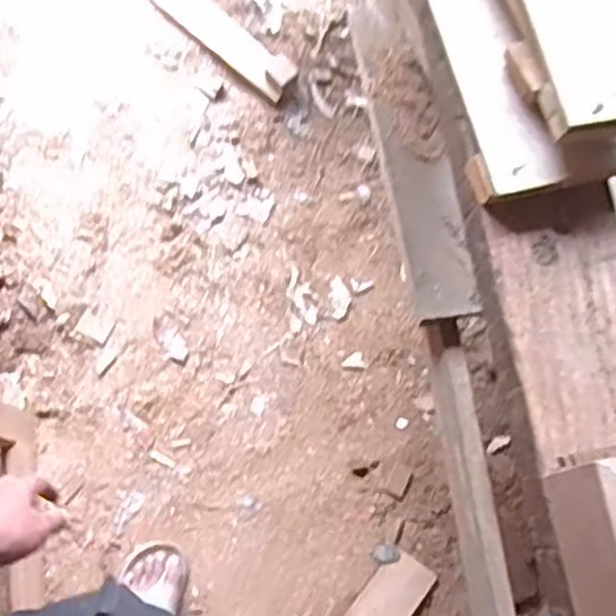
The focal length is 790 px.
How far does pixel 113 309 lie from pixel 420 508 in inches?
26.76

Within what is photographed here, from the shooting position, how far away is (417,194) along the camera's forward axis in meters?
1.149

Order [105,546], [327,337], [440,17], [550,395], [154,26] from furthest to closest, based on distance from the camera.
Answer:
[154,26] → [327,337] → [105,546] → [440,17] → [550,395]

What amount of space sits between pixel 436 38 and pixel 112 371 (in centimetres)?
85.0

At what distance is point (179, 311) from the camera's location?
1503mm

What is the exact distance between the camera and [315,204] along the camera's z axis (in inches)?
62.26

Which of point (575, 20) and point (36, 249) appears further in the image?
point (36, 249)

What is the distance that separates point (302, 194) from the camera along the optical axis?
1584 millimetres

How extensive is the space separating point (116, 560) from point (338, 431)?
471 mm

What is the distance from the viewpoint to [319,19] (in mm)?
1689

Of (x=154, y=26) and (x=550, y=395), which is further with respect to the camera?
(x=154, y=26)

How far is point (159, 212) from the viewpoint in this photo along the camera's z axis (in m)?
1.552

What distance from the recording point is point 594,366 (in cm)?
79.2

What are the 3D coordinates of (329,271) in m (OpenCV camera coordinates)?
(0.039, -0.067, 1.541)

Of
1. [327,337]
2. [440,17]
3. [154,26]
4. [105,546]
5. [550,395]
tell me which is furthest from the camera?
[154,26]

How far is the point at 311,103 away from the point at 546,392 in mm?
999

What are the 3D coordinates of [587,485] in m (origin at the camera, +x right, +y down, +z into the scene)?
(0.223, 0.143, 0.648)

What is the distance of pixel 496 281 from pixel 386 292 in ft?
2.305

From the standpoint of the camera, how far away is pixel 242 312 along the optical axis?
1.516 meters

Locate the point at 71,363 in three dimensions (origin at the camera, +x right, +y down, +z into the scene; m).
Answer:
(-0.444, 0.104, 1.441)

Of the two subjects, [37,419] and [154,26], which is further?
[154,26]

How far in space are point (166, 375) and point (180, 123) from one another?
51.0 centimetres

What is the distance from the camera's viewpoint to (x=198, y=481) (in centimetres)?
142.2
